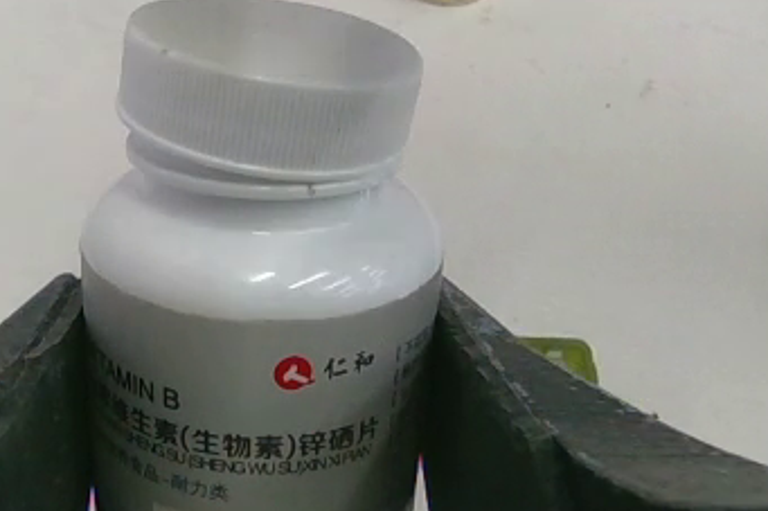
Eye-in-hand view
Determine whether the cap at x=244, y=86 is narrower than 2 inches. Yes
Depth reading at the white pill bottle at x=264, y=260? It's 4.1 inches away.
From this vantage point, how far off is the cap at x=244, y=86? 3.9 inches or so.
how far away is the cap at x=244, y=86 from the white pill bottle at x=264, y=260 I get 0.8 inches.
